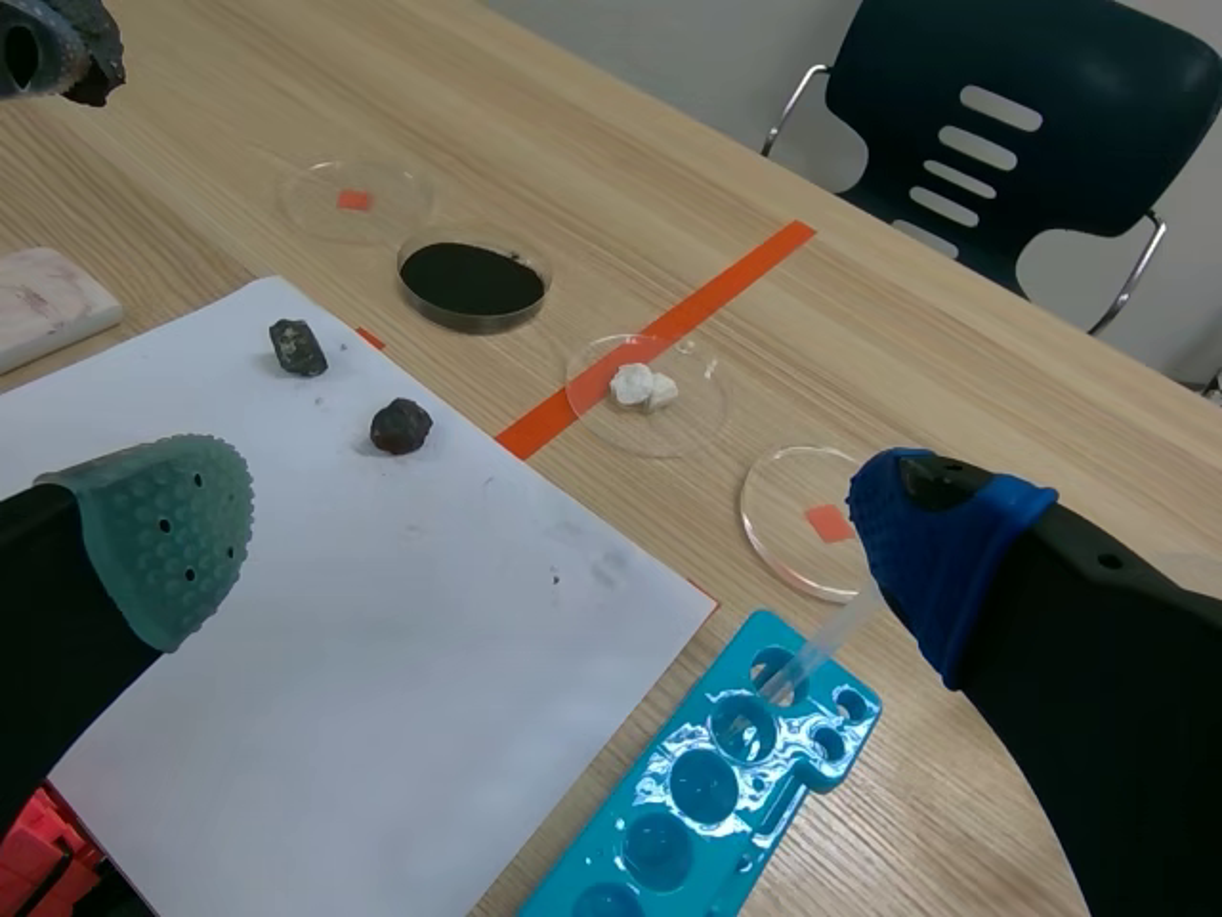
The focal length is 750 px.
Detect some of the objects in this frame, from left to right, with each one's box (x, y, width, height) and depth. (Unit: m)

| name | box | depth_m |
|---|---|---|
| white paper sheet | [0, 279, 712, 638] | 0.289 |
| dark rock | [46, 0, 80, 107] | 0.201 |
| dark rock | [269, 319, 59, 57] | 0.352 |
| clear petri dish | [281, 160, 152, 85] | 0.457 |
| dark rock | [370, 397, 63, 58] | 0.337 |
| petri dish with black powder | [397, 225, 155, 109] | 0.431 |
| blue plastic tray | [519, 611, 361, 306] | 0.201 |
| clear petri dish | [565, 334, 162, 124] | 0.401 |
| white stone | [611, 363, 42, 44] | 0.389 |
| white stone | [647, 373, 31, 40] | 0.392 |
| clear petri dish | [739, 445, 130, 159] | 0.376 |
| black chair | [762, 0, 460, 334] | 0.991 |

